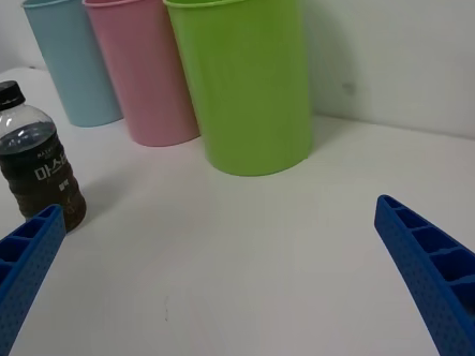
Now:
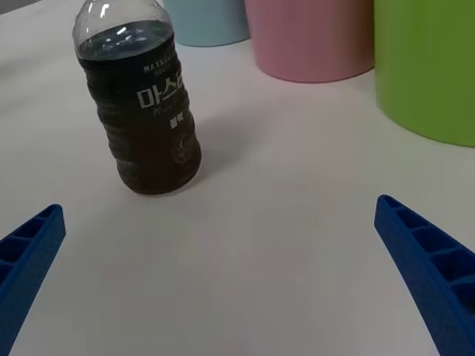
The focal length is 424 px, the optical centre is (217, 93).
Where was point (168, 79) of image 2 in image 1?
[55, 160]
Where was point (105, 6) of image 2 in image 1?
[9, 120]
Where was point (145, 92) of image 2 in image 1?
[40, 170]
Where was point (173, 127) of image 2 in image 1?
[61, 189]
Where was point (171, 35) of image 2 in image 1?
[54, 131]
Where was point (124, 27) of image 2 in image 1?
[23, 130]
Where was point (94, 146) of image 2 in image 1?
[8, 212]
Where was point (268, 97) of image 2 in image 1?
[136, 160]
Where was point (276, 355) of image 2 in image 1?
[124, 310]
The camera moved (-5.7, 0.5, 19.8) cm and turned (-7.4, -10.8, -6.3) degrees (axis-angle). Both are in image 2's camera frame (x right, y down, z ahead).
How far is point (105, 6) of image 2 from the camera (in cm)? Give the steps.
Match in image 1: (9, 120)
Lens distortion: small
Corrected for the turn = (9, 120) rotated by (7.4, 10.8, 6.3) degrees = (102, 48)
Shift in y = 48 − 6 = 42 px
Pixels from centre = 48 − 93 = -45 px
Depth = (focal length × move down − pixels from centre × move ahead) ÷ shift = (424 × 0.5 − (-45) × 19.8) ÷ 42 = (212 − (-891)) ÷ 42 = 1103 ÷ 42 = 26.3 cm
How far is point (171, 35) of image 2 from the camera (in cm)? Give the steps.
Match in image 1: (54, 131)
Lens distortion: small
Corrected for the turn = (54, 131) rotated by (7.4, 10.8, 6.3) degrees = (140, 63)
Shift in x = 140 − 171 = -31 px
Pixels from centre = 140 − 217 = -77 px
Depth = (focal length × move right − pixels from centre × move ahead) ÷ shift = (424 × (-5.7) − (-77) × 19.8) ÷ (-31) = (-2416.8 − (-1524.6)) ÷ (-31) = -892.2 ÷ (-31) = 28.8 cm
